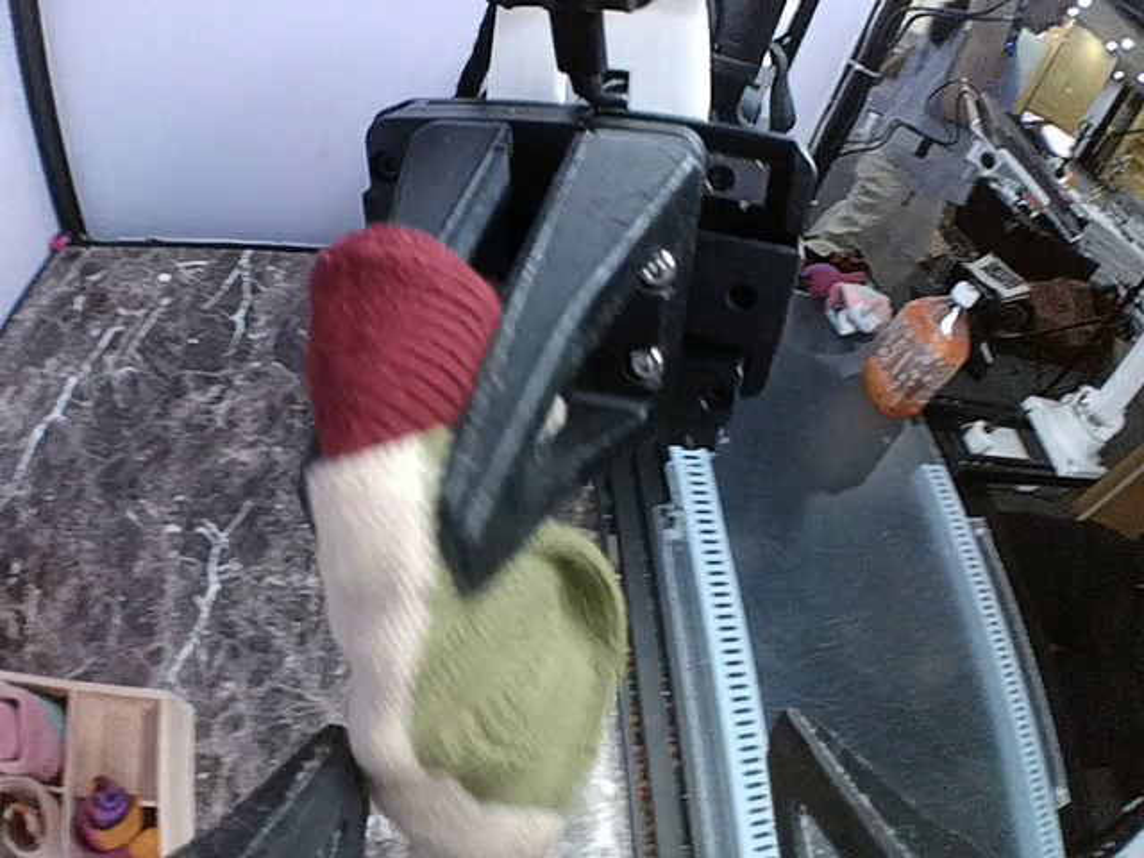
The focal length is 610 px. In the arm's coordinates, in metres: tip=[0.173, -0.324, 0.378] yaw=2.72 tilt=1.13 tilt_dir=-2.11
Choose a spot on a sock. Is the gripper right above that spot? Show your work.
Sock: pixel (483, 696)
Going straight down, the gripper lands at: (572, 756)
Gap right in the image ≈ -0.017 m
Gap up in the image ≈ 0.004 m
Image right, in the arm's axes = (cos(yaw), sin(yaw)) = (cos(2.72), sin(2.72)) = (-0.912, 0.409)
Image up, in the arm's axes = (-sin(yaw), cos(yaw)) = (-0.409, -0.912)
Move = gap right × image right + gap up × image up = -0.017 × (-0.912, 0.409) + 0.004 × (-0.409, -0.912) = (0.014, -0.011) m
Target = tip + move = (0.173, -0.324) + (0.014, -0.011) = (0.187, -0.335) m
Length of the move = √(0.014² + (-0.011)²) = 0.018 m
Lined up (within 0.02 m)? 0.018 < 0.02, so yes
